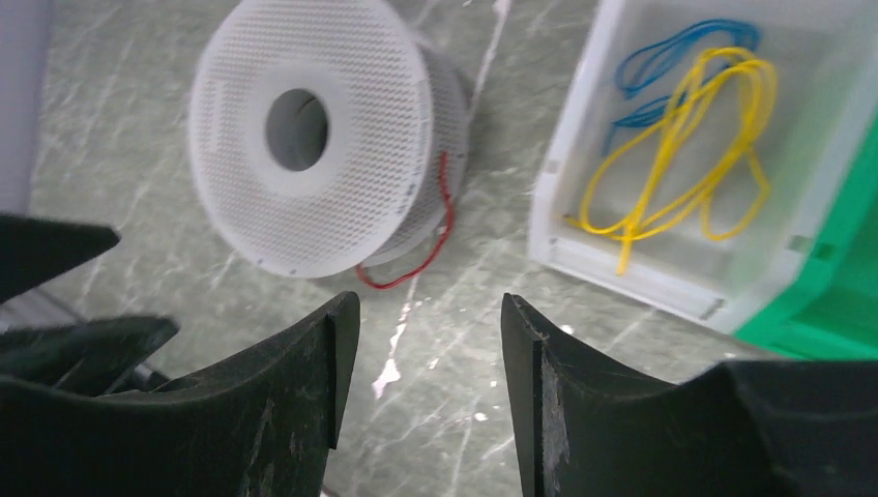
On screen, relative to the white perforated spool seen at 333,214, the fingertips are lower.
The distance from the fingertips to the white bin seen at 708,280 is 0.181 metres.
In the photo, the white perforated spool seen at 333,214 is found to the left of the gripper.
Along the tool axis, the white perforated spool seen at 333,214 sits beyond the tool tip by 0.122 metres.
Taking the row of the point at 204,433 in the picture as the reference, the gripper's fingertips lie above it.
